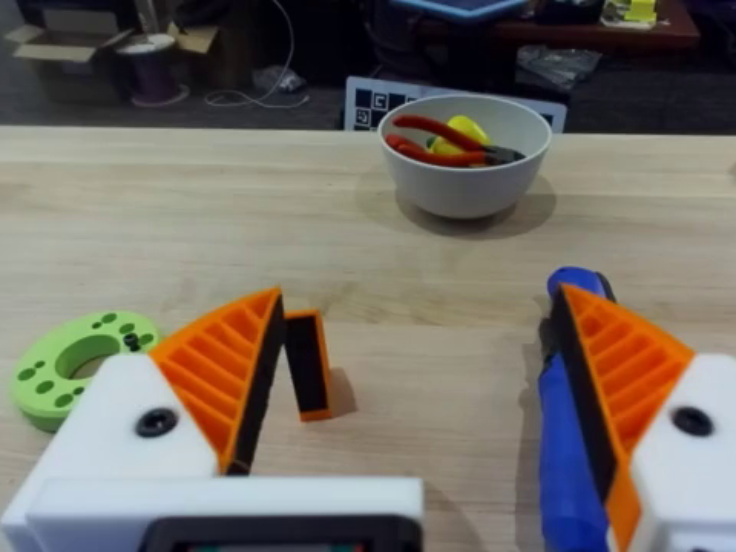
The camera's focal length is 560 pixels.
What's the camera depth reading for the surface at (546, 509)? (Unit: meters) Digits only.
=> 0.260
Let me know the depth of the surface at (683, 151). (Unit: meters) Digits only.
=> 0.583
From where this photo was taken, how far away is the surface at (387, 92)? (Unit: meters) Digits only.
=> 1.587
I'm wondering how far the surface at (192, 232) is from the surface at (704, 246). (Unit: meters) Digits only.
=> 0.442
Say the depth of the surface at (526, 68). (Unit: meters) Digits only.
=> 2.887
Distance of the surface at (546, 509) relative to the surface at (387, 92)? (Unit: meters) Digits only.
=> 1.470
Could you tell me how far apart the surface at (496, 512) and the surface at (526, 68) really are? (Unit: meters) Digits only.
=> 2.969
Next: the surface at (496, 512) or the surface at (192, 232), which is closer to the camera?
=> surface at (496, 512)
